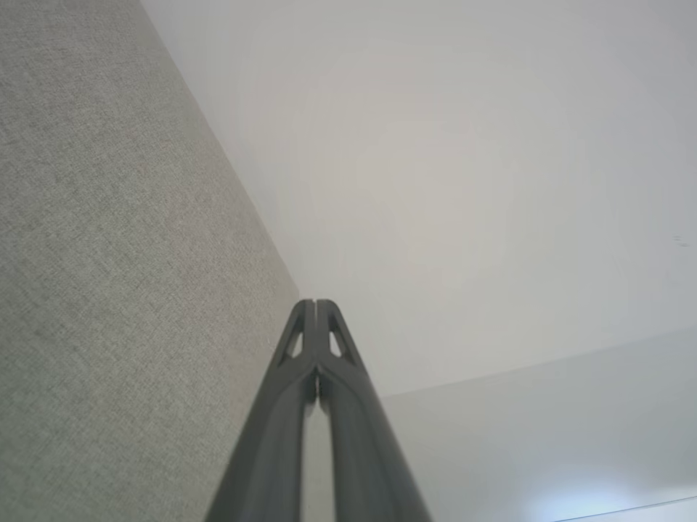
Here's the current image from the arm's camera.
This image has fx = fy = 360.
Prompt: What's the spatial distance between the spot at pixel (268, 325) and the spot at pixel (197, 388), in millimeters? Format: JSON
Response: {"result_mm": 128}

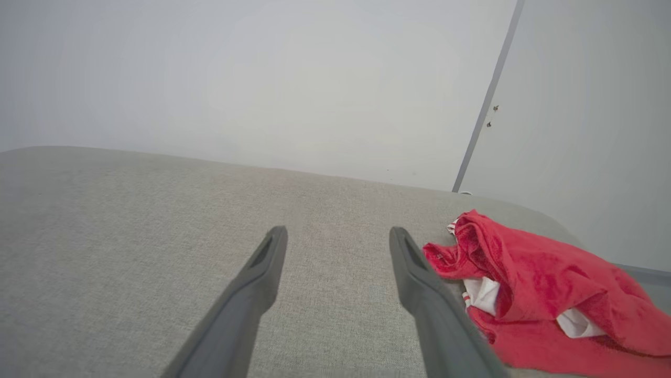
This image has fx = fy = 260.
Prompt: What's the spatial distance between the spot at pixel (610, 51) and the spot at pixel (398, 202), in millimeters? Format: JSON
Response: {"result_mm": 602}

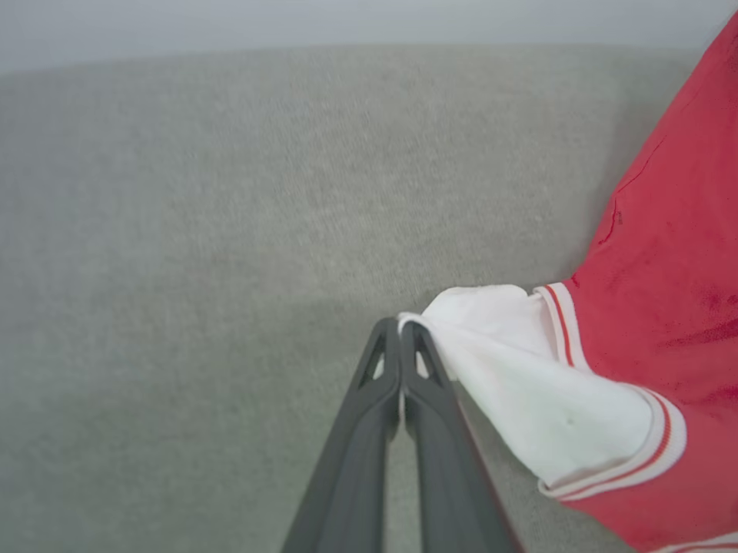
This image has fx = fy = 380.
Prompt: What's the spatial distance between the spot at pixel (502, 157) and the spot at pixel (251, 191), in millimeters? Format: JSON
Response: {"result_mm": 168}

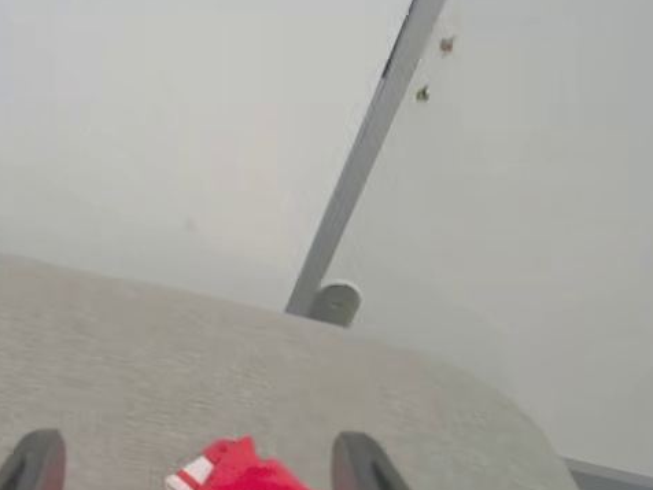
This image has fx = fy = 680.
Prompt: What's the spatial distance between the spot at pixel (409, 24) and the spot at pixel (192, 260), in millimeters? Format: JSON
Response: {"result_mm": 232}

